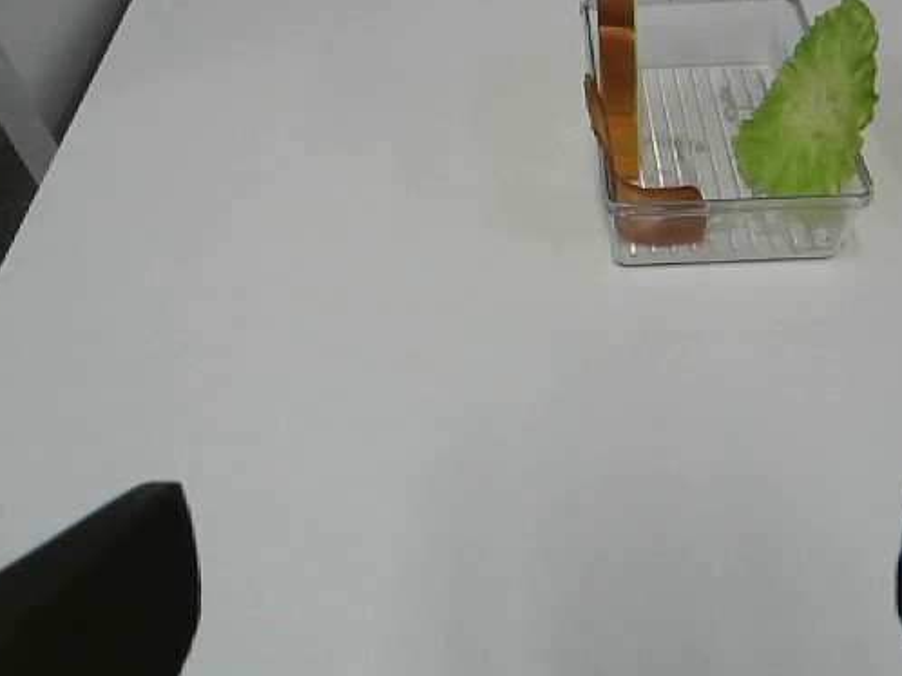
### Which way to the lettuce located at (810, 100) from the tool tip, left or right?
Right.

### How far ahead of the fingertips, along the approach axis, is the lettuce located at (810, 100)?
415 millimeters.

